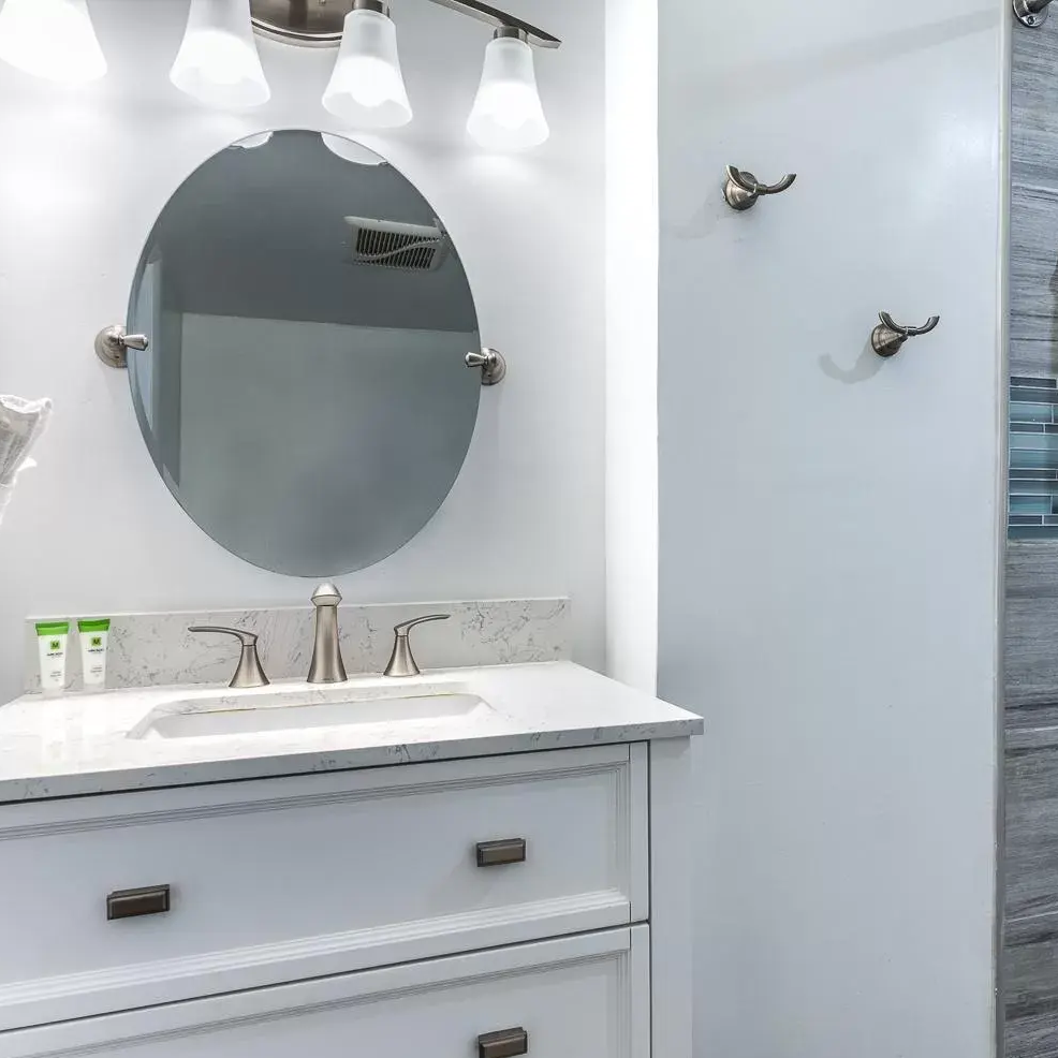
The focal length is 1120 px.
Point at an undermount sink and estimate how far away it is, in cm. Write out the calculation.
Position in the image: (307, 711)
Endpoints: (130, 734), (484, 702)
Size in the image = sqrt((484 - 130)^2 + (734 - 702)^2) = 355 px
Physical size ≈ 44.7 cm
Distance from the camera = focal length * physical size / size in the image = 1120 * 44.7 / 355 = 141.0 cm
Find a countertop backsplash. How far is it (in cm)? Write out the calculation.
Position in the image: (297, 642)
Endpoints: (31, 657), (568, 628)
Size in the image = sqrt((568 - 31)^2 + (657 - 628)^2) = 538 px
Physical size ≈ 76.2 cm
Distance from the camera = focal length * physical size / size in the image = 1120 * 76.2 / 538 = 158.6 cm
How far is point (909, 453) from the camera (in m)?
1.66
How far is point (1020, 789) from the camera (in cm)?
181.1
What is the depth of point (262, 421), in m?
1.56
